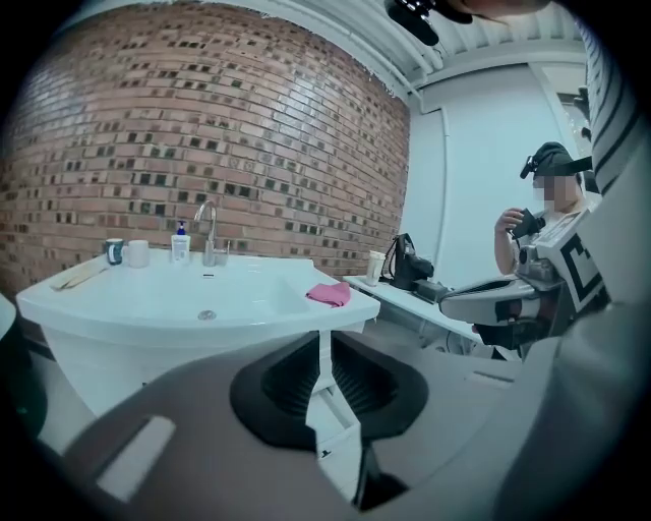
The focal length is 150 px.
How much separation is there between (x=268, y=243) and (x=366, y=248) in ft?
2.342

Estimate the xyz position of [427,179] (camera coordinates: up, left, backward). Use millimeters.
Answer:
(693, -879, -1101)

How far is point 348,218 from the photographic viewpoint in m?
0.963

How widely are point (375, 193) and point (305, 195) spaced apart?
574mm

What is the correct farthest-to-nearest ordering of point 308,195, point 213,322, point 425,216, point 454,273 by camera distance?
1. point 425,216
2. point 454,273
3. point 308,195
4. point 213,322

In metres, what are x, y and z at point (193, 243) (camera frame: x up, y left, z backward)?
(0.067, 0.564, -0.534)

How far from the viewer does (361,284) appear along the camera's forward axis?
832 millimetres

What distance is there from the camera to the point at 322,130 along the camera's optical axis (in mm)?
725

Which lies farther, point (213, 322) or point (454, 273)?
point (454, 273)

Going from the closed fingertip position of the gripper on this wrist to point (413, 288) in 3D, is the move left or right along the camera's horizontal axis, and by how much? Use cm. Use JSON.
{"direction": "right", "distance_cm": 47.8}

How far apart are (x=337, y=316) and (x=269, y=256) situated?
507 mm

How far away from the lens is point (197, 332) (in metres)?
0.202

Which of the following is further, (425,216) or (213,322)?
(425,216)

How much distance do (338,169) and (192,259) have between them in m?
0.885

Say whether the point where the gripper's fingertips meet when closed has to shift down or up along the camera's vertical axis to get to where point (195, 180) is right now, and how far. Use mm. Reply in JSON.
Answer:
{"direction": "up", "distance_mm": 380}

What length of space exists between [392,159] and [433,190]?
1.432ft

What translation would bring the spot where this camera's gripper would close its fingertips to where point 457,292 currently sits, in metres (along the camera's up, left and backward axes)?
(0.014, -0.146, -0.036)

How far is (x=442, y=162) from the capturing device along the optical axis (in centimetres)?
97.2

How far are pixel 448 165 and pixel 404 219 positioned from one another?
0.597m

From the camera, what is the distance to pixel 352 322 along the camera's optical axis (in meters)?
0.410

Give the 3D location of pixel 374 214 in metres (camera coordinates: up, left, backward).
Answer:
(0.340, -0.365, -1.097)

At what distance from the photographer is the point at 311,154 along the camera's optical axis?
0.730 m

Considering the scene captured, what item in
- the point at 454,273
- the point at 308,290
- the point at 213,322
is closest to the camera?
the point at 213,322

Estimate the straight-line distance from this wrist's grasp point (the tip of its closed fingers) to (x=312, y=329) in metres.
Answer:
0.255

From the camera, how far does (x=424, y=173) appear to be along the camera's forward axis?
1115mm

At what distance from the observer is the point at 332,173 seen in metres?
0.824

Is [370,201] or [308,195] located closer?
[308,195]
